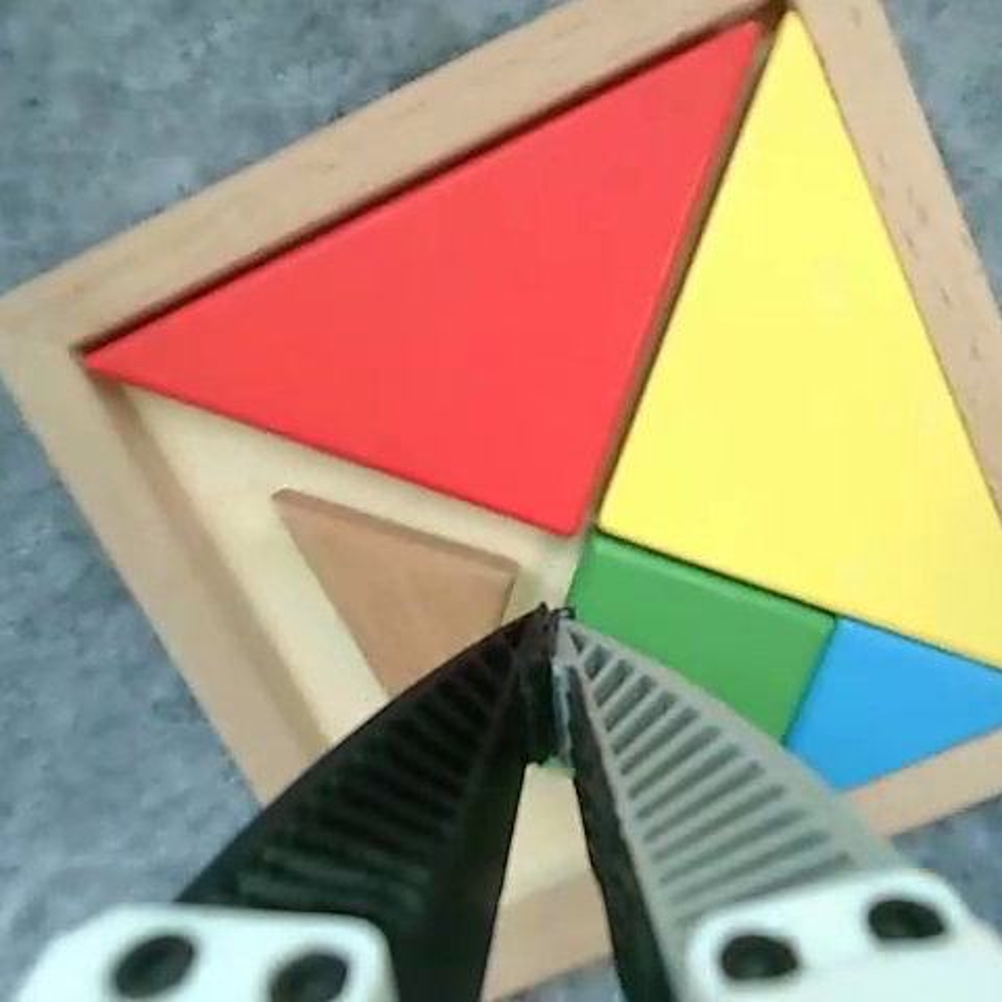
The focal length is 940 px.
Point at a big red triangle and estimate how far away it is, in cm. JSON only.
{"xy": [456, 335], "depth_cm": 12.0}
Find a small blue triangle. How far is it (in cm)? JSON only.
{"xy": [904, 702], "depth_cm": 12.9}
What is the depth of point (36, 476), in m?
0.136
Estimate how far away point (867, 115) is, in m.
0.115
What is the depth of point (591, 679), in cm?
11.5
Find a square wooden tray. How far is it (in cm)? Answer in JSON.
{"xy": [101, 470], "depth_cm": 12.6}
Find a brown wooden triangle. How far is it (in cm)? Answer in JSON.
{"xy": [403, 585], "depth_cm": 12.9}
